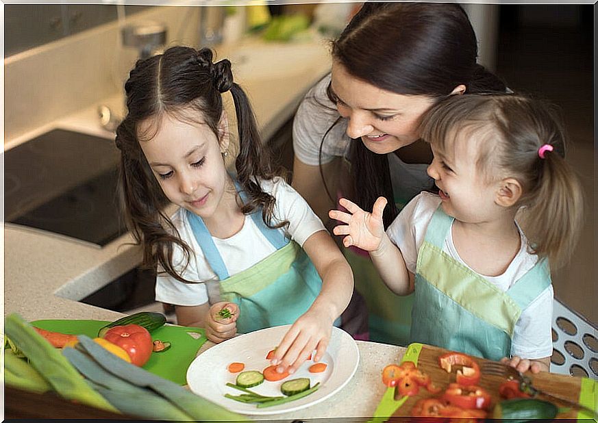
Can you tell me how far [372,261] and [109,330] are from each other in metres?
0.33

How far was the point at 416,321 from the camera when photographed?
887mm

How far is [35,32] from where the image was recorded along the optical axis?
1.19 meters

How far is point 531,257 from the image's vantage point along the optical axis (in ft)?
2.64

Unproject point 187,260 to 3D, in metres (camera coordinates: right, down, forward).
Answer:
(-0.15, 0.07, 0.95)

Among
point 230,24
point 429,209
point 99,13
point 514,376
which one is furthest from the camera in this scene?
point 99,13

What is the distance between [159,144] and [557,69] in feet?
1.59

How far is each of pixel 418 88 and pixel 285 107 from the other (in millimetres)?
425

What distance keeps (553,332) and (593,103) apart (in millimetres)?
346

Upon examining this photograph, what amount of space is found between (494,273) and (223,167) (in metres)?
0.35

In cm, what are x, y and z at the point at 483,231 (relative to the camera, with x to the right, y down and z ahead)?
(21, 2, 83)

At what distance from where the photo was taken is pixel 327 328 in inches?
30.3

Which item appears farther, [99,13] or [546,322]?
[99,13]

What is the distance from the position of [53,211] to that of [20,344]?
1.62 feet

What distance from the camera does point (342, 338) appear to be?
2.60 ft

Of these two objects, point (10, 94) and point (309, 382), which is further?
point (10, 94)

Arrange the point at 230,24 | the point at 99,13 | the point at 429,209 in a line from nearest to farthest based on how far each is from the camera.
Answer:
1. the point at 429,209
2. the point at 230,24
3. the point at 99,13

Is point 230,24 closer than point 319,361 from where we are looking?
No

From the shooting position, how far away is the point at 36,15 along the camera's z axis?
117cm

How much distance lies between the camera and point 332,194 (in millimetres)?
994

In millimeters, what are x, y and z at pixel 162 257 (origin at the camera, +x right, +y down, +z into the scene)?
(-182, 62, 951)

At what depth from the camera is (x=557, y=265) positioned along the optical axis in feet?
2.58

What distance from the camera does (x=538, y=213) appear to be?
76cm
